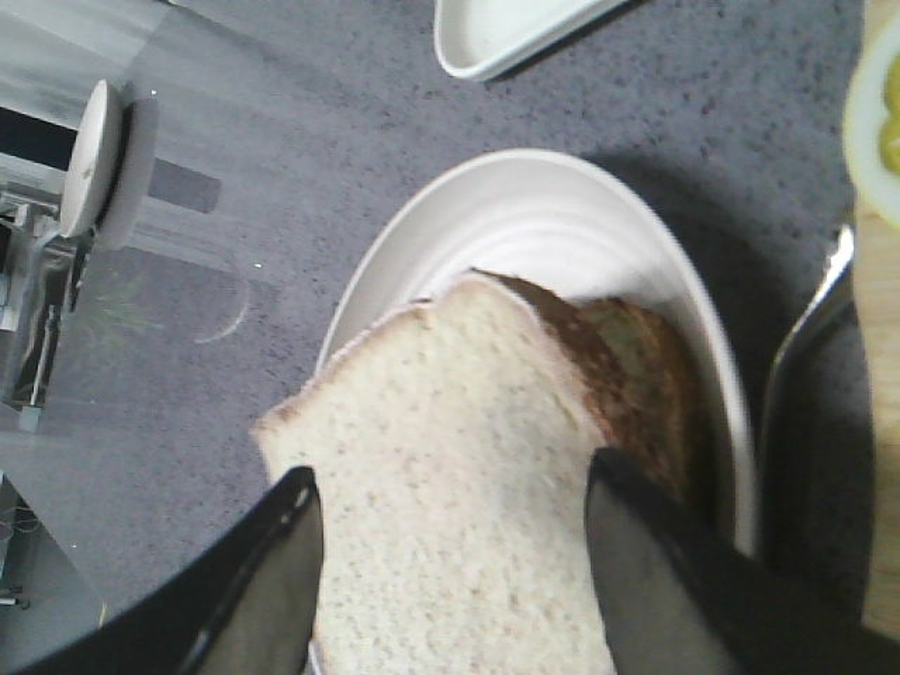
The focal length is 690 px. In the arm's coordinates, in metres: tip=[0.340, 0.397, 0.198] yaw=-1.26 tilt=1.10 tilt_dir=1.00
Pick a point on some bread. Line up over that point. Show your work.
Bread: pixel (452, 428)
Spot straight below the gripper: (712, 534)
Error right in the picture ~ -0.031 m
Error up in the picture ~ 0.024 m
Picture right, in the arm's axes = (cos(yaw), sin(yaw)) = (cos(-1.26), sin(-1.26)) = (0.306, -0.952)
Picture up, in the arm's axes = (-sin(yaw), cos(yaw)) = (0.952, 0.306)
Move = error right * picture right + error up * picture up = -0.031 * (0.306, -0.952) + 0.024 * (0.952, 0.306) = (0.013, 0.037) m
Target = tip + move = (0.340, 0.397) + (0.013, 0.037) = (0.353, 0.434) m
Length of the move = sqrt(0.013**2 + 0.037**2) = 0.039 m
Lined up before moving (within 0.02 m)? 0.039 >= 0.02, so no
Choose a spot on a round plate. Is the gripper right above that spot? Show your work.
Round plate: pixel (542, 217)
Spot straight below the gripper: (712, 534)
Error right in the picture ~ -0.032 m
Error up in the picture ~ 0.093 m
Picture right, in the arm's axes = (cos(yaw), sin(yaw)) = (cos(-1.26), sin(-1.26)) = (0.306, -0.952)
Picture up, in the arm's axes = (-sin(yaw), cos(yaw)) = (0.952, 0.306)
Move = error right * picture right + error up * picture up = -0.032 * (0.306, -0.952) + 0.093 * (0.952, 0.306) = (0.079, 0.059) m
Target = tip + move = (0.340, 0.397) + (0.079, 0.059) = (0.419, 0.456) m
Length of the move = sqrt(0.079**2 + 0.059**2) = 0.099 m
Lined up (within 0.02 m)? 0.099 >= 0.02, so no
